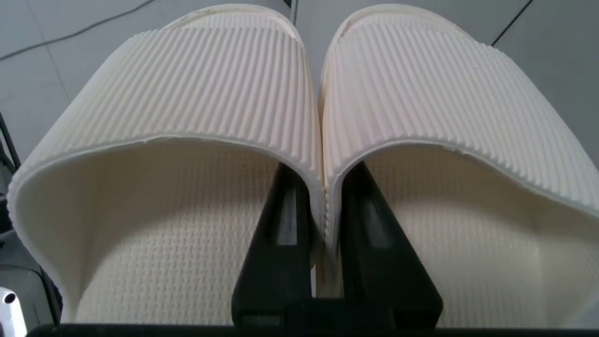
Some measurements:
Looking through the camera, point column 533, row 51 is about 228 mm away.
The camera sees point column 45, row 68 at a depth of 803 mm.
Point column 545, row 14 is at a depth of 213 mm.
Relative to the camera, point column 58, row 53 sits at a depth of 810 mm.
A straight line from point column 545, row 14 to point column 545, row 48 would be 23 mm long.
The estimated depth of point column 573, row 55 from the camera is 209 mm.
